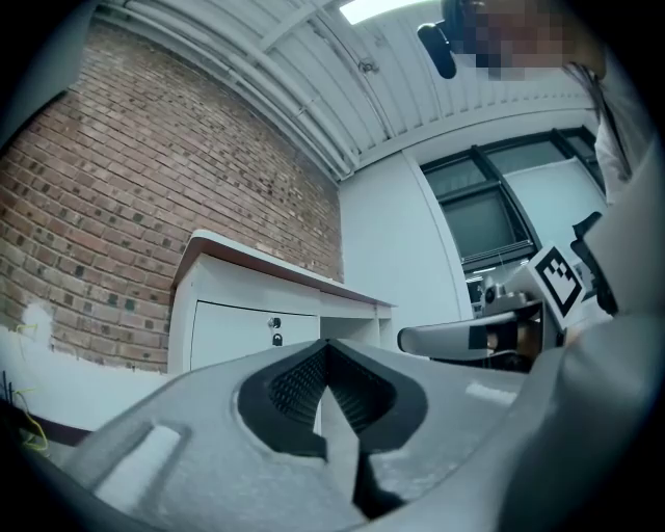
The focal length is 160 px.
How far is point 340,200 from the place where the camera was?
7.097 feet

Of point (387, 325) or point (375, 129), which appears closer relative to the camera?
point (387, 325)

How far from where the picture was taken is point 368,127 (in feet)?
5.50

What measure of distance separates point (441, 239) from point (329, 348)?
5.098ft

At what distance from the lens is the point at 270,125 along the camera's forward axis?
4.146 feet

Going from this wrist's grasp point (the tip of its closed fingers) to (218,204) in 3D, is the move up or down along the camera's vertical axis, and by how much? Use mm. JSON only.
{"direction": "up", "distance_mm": 394}

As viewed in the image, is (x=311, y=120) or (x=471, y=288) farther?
(x=311, y=120)

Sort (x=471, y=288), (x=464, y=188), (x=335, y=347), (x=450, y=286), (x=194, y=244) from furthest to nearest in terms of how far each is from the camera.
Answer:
(x=464, y=188) → (x=471, y=288) → (x=450, y=286) → (x=194, y=244) → (x=335, y=347)

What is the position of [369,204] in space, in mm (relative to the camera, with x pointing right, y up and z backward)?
(506, 736, -1838)

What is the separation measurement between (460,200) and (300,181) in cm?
185.9

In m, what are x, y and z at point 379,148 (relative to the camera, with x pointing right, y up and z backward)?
(0.731, 1.646, -1.880)

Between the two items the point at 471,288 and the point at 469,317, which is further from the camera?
the point at 471,288

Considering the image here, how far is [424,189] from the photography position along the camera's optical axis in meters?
1.46

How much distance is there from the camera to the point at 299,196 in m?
1.41

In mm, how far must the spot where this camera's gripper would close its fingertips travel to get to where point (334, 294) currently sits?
442

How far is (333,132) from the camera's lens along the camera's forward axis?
4.727 ft

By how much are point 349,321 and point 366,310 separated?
20.2 cm

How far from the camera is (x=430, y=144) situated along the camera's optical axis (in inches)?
61.44

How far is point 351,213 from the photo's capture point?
1.95 metres

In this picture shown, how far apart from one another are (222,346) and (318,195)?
175.0cm

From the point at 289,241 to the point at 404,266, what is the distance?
1045 mm

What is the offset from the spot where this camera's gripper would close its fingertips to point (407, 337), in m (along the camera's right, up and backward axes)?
(0.068, -0.017, -0.022)

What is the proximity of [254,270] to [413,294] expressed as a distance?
132.5 centimetres

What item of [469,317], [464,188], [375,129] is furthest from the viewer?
[375,129]

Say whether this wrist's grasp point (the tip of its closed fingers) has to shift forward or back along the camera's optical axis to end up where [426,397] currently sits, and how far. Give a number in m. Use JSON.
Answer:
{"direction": "back", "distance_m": 0.069}

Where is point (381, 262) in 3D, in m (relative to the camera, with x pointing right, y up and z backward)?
(0.534, 0.012, -1.521)

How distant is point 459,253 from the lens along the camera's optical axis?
4.509 ft
